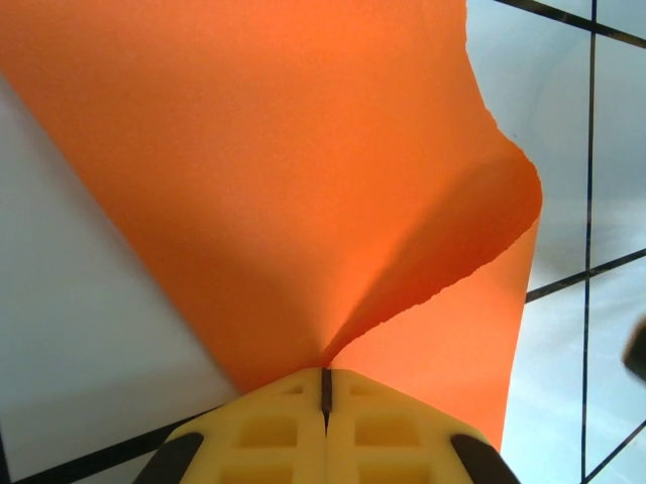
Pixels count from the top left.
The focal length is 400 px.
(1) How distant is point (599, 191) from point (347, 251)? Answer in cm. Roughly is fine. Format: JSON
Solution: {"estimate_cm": 14}
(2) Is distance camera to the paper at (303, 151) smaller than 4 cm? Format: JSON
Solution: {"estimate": false}
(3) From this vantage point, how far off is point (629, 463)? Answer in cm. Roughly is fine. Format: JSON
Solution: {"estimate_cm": 22}
